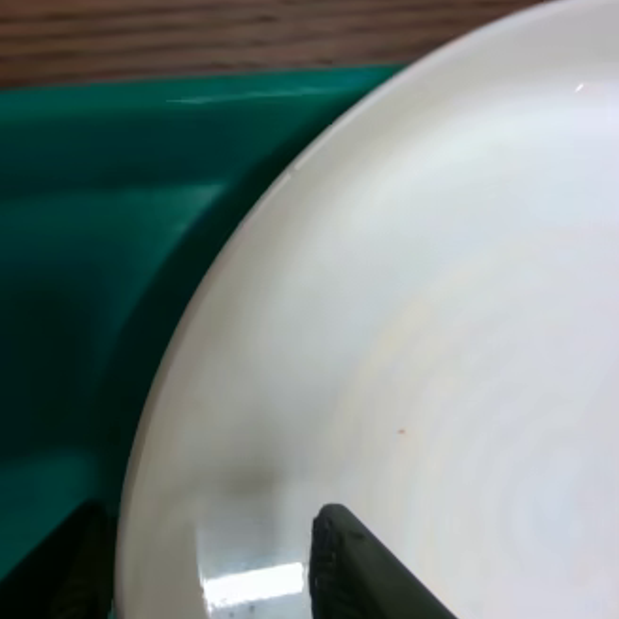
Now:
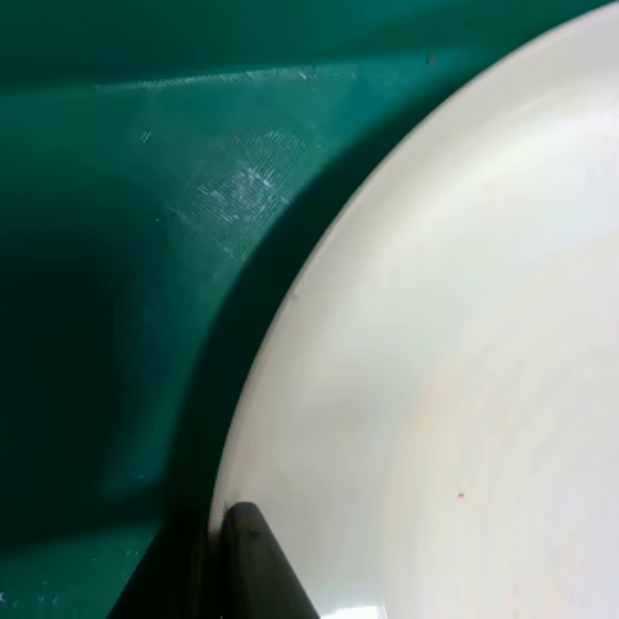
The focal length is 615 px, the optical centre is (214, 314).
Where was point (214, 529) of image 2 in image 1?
on the gripper
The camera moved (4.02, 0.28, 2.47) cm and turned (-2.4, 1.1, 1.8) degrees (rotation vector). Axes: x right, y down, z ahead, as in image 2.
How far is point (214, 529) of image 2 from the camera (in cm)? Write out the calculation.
Match in image 1: it moves with the camera, so can't triangulate
Depth ≈ 10.6 cm
